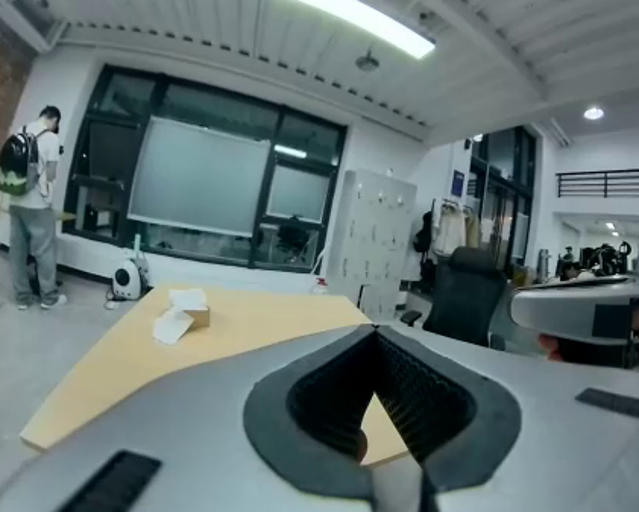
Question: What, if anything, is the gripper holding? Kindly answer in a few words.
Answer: Nothing visible.

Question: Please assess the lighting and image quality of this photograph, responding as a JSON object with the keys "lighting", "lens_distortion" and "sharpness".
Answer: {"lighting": "bright artificial ceiling lights", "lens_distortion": "strong wide-angle curvature", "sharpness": "somewhat soft, with limited fine detail"}

Question: depth from camera for the spot at pixel (x=528, y=134)
Use feet. Leave out the unit.
Answer: 14.1

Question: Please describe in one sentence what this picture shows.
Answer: A wide-angle view from a gripper shows an indoor workspace with a light wooden table, a black office chair, large dark-framed windows, and a person wearing a backpack standing at the left.

